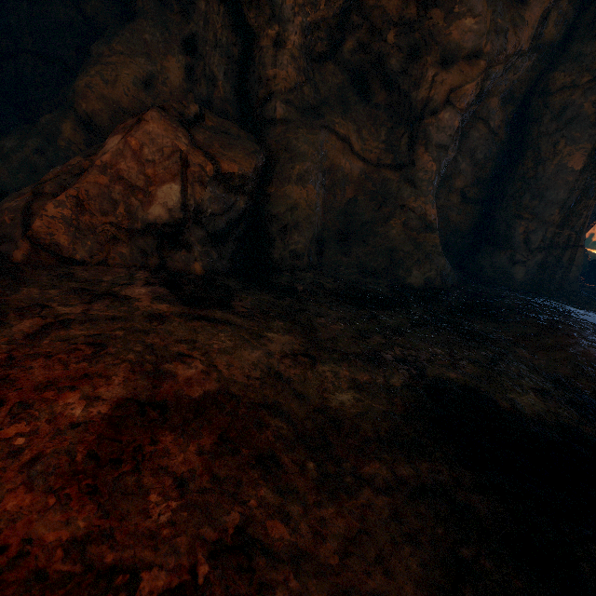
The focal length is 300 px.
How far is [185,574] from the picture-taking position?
741mm

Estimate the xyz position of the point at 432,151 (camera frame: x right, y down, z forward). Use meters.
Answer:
(1.71, -1.86, 3.78)

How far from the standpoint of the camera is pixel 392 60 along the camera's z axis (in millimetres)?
3688

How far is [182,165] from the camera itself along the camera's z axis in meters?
2.31

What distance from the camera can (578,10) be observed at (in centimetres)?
407

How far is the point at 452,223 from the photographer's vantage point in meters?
5.36

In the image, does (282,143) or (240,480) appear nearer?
(240,480)

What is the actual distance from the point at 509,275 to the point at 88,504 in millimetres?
6035

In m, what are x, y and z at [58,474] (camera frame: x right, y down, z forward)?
(-0.71, 0.52, 0.88)

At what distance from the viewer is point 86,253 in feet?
7.54

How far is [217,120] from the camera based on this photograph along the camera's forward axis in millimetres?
3002

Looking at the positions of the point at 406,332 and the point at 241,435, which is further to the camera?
the point at 406,332

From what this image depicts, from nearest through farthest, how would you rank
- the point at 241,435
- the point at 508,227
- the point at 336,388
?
the point at 241,435
the point at 336,388
the point at 508,227

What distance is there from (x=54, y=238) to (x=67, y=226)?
131 millimetres

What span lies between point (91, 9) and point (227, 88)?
2407 millimetres

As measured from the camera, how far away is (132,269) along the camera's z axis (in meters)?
2.32

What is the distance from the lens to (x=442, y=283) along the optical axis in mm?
3961

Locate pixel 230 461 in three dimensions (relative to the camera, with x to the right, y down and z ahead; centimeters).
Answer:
(-25, 61, 111)

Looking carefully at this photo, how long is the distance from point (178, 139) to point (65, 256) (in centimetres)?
124

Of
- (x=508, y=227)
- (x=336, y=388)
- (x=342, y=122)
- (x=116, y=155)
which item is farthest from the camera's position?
(x=508, y=227)

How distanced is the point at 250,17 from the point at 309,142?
4.85 feet

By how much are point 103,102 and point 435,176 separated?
13.2 feet

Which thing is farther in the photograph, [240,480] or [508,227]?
[508,227]
